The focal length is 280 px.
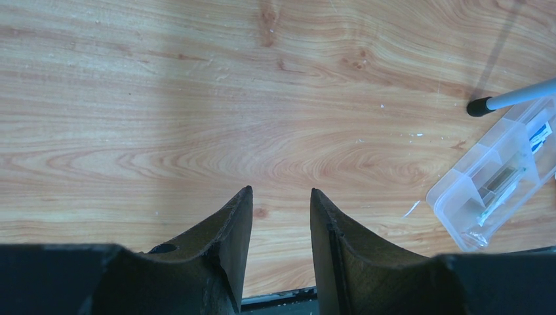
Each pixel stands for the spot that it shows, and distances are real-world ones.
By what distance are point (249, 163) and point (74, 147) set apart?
13.1 cm

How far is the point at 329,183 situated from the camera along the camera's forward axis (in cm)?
30.0

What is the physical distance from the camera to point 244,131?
242 mm

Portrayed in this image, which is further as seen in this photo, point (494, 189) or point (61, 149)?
point (494, 189)

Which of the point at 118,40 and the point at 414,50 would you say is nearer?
the point at 118,40

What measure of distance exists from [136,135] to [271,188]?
0.416ft

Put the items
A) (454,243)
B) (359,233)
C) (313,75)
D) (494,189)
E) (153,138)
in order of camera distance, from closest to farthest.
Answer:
(359,233), (153,138), (313,75), (494,189), (454,243)

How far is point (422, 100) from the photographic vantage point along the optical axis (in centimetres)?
29.9

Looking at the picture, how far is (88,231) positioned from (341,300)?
0.771ft

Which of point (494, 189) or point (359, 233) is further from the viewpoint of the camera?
point (494, 189)

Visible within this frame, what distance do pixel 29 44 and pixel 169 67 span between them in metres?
0.079

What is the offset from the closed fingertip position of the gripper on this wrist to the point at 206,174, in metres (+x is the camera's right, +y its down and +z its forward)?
(-0.065, -0.005, 0.096)

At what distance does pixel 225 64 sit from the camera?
21.4cm

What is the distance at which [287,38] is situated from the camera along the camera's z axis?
222mm

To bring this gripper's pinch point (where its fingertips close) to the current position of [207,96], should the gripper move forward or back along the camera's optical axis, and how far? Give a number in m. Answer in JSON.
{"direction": "forward", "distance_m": 0.069}

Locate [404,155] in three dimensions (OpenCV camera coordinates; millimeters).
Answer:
(138, -5, 323)

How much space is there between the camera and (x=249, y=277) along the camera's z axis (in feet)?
1.028

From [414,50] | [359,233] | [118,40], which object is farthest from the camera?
[414,50]

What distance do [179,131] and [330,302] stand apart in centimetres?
17.9

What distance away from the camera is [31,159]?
0.633 feet

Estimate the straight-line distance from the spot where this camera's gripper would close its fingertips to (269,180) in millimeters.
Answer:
122

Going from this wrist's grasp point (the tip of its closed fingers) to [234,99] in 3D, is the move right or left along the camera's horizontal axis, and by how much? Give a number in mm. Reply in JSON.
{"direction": "left", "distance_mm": 38}

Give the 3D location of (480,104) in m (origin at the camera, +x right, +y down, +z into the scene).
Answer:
(0.219, -0.062, 0.310)

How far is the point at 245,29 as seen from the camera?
209 millimetres

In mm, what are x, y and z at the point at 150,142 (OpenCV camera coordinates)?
(-102, -13, 217)

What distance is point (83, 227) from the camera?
8.85 inches

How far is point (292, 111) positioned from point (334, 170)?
3.27 inches
